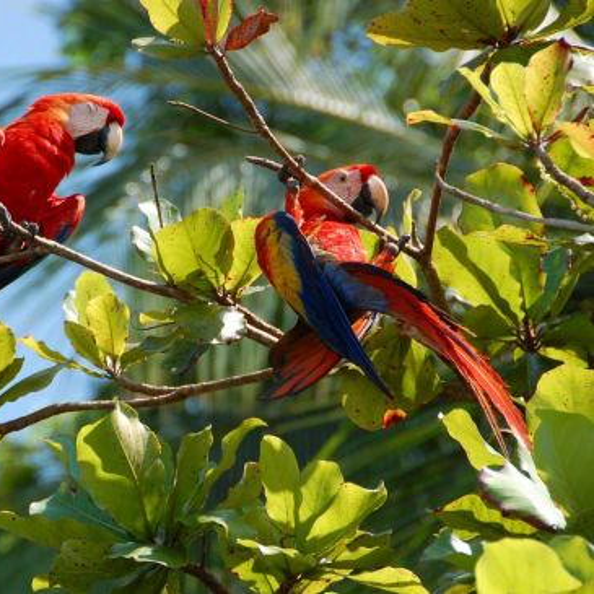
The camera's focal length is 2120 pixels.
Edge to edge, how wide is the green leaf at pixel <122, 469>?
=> 0.11 metres
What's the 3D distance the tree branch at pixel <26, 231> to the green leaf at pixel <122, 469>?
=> 0.48 metres
